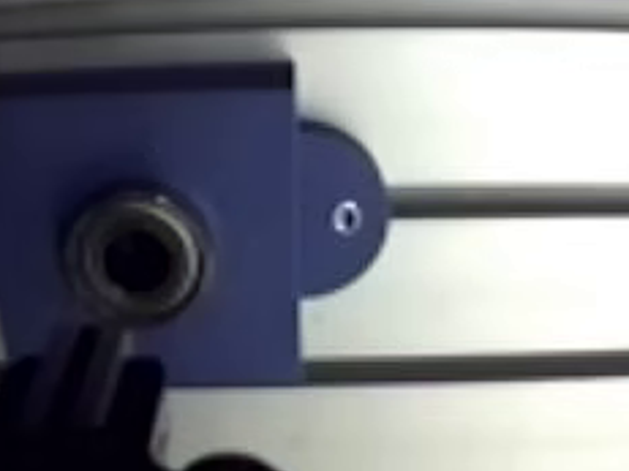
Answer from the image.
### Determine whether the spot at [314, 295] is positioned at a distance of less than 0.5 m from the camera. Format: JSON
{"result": true}

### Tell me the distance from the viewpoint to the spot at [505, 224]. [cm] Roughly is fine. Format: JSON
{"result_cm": 27}

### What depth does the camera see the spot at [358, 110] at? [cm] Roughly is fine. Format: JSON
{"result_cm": 26}

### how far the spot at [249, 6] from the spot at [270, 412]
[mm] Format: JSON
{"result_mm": 113}

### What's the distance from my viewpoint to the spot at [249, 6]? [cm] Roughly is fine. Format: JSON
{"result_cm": 25}

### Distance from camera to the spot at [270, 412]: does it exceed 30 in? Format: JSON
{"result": false}

